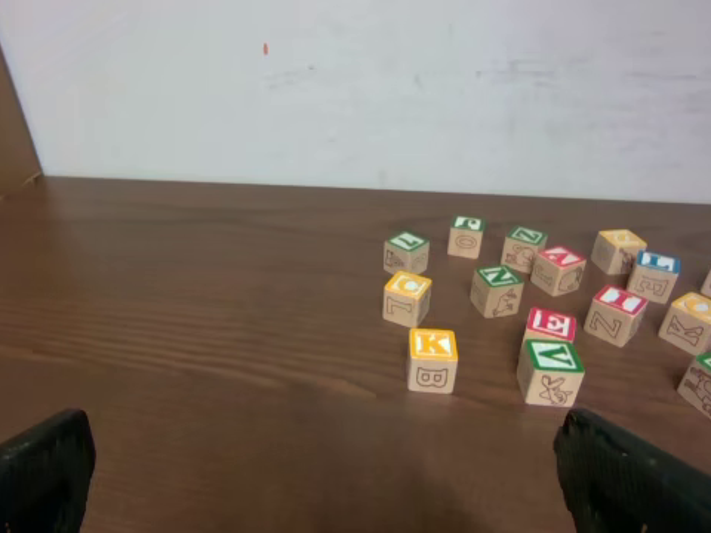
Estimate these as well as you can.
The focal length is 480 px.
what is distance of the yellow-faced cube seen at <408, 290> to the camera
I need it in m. Approximately 0.370 meters.
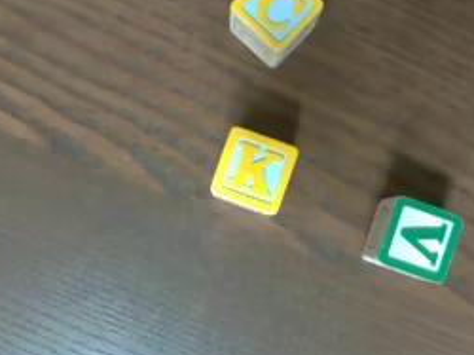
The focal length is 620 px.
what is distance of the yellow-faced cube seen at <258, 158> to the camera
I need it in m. Approximately 0.260 meters.
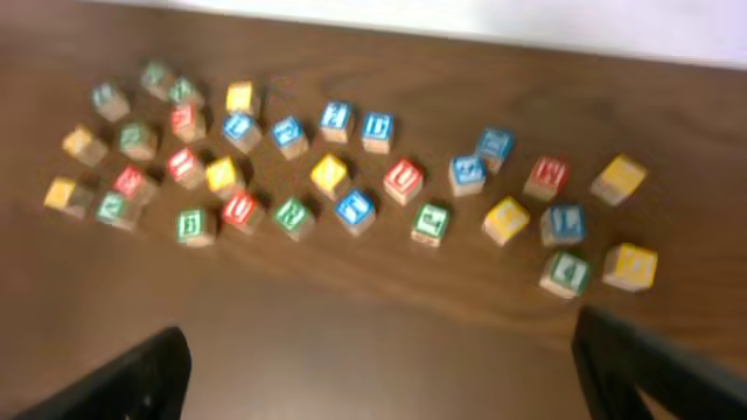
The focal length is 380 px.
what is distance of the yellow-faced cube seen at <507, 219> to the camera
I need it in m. Approximately 0.369 meters.
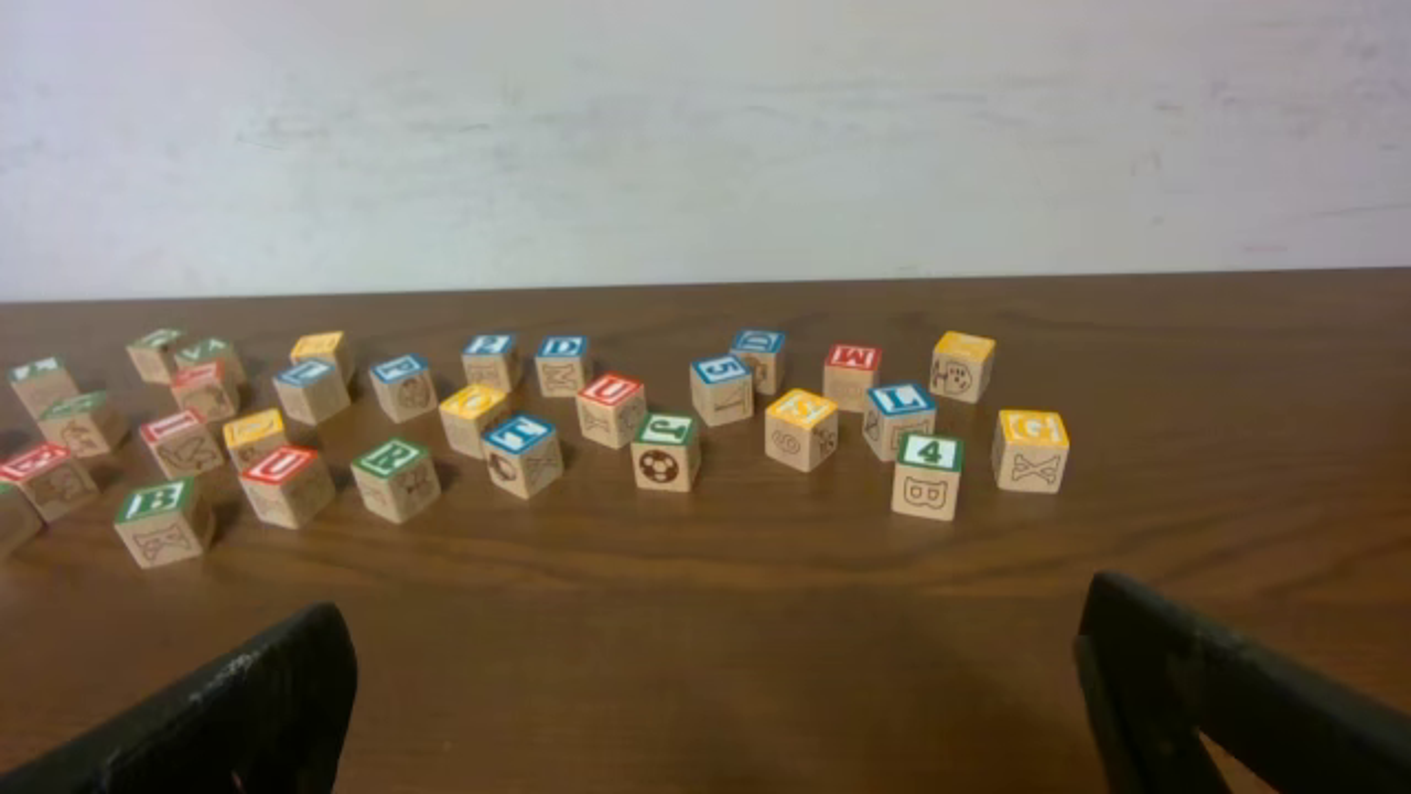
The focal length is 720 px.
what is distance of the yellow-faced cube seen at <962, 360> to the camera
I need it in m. Approximately 0.430 meters.
